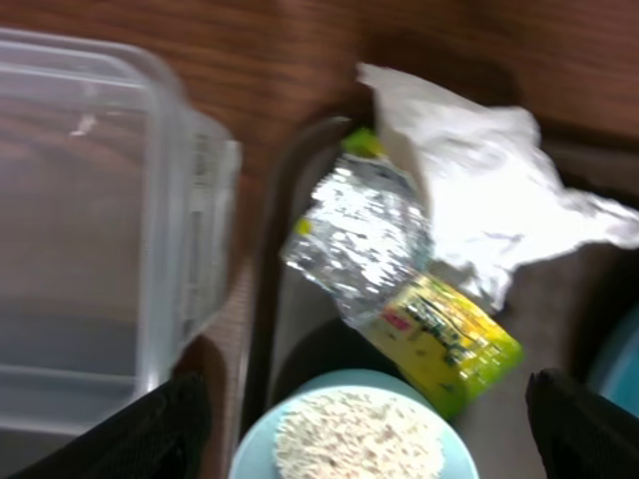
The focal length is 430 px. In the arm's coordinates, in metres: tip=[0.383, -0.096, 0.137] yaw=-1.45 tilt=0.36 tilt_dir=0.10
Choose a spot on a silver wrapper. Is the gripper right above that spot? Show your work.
Silver wrapper: pixel (357, 245)
Spot straight below the gripper: (362, 281)
Offset right in the picture ≈ -0.003 m
Offset up in the picture ≈ 0.019 m
Picture right, in the arm's axes = (cos(yaw), sin(yaw)) = (cos(-1.45), sin(-1.45)) = (0.121, -0.993)
Picture up, in the arm's axes = (-sin(yaw), cos(yaw)) = (0.993, 0.121)
Move = offset right · picture right + offset up · picture up = -0.003 · (0.121, -0.993) + 0.019 · (0.993, 0.121) = (0.019, 0.005) m
Target = tip + move = (0.383, -0.096) + (0.019, 0.005) = (0.402, -0.091) m
Length of the move = √(0.019² + 0.005²) = 0.01965 m
Lined up (within 0.02 m)? 0.01965 < 0.02, so yes
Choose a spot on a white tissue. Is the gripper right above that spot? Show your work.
White tissue: pixel (509, 218)
Spot straight below the gripper: (362, 281)
Offset right in the picture ≈ 0.073 m
Offset up in the picture ≈ 0.034 m
Picture right, in the arm's axes = (cos(yaw), sin(yaw)) = (cos(-1.45), sin(-1.45)) = (0.121, -0.993)
Picture up, in the arm's axes = (-sin(yaw), cos(yaw)) = (0.993, 0.121)
Move = offset right · picture right + offset up · picture up = 0.073 · (0.121, -0.993) + 0.034 · (0.993, 0.121) = (0.043, -0.068) m
Target = tip + move = (0.383, -0.096) + (0.043, -0.068) = (0.426, -0.164) m
Length of the move = √(0.043² + (-0.068)²) = 0.080 m
Lined up (within 0.02 m)? 0.080 ≥ 0.02, so no
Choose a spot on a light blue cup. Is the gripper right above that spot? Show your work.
Light blue cup: pixel (260, 439)
Spot straight below the gripper: (362, 281)
Offset right in the picture ≈ -0.051 m
Offset up in the picture ≈ -0.080 m
Picture right, in the arm's axes = (cos(yaw), sin(yaw)) = (cos(-1.45), sin(-1.45)) = (0.121, -0.993)
Picture up, in the arm's axes = (-sin(yaw), cos(yaw)) = (0.993, 0.121)
Move = offset right · picture right + offset up · picture up = -0.051 · (0.121, -0.993) + (-0.080) · (0.993, 0.121) = (-0.086, 0.041) m
Target = tip + move = (0.383, -0.096) + (-0.086, 0.041) = (0.297, -0.055) m
Length of the move = √((-0.086)² + 0.041²) = 0.095 m
Lined up (within 0.02 m)? 0.095 ≥ 0.02, so no
